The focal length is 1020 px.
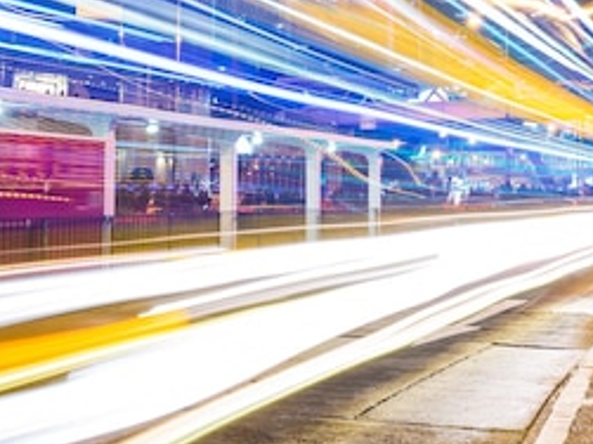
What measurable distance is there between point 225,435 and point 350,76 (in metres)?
65.3

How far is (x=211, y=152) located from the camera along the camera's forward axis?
28648 mm

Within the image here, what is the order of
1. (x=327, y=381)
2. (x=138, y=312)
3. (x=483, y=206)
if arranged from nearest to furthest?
1. (x=327, y=381)
2. (x=138, y=312)
3. (x=483, y=206)

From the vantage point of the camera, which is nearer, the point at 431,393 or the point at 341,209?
the point at 431,393

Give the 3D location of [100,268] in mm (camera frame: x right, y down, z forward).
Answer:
(-3608, 821, 20315)

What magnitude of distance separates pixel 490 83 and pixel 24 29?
1995 inches

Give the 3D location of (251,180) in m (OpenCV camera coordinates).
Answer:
(-1.39, -1.36, 33.62)

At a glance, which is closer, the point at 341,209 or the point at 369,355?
the point at 369,355

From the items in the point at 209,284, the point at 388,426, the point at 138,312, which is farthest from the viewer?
the point at 209,284

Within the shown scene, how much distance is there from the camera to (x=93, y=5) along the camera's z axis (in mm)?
51494

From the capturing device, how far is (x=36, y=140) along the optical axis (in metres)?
22.2

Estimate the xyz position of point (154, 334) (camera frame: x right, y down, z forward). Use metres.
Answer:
(-1.61, 1.29, 12.64)

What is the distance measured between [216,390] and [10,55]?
30.8 m

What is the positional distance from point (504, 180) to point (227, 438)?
6522cm

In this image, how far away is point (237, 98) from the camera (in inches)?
2300

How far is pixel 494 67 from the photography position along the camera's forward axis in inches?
2933

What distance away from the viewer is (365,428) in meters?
7.69

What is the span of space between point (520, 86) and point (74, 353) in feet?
224

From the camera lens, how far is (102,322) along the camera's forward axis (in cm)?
1392

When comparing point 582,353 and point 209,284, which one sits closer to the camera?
point 582,353

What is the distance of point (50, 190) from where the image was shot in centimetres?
2290

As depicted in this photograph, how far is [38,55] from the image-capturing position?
35.8 m

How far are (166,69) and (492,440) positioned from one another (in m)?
29.2
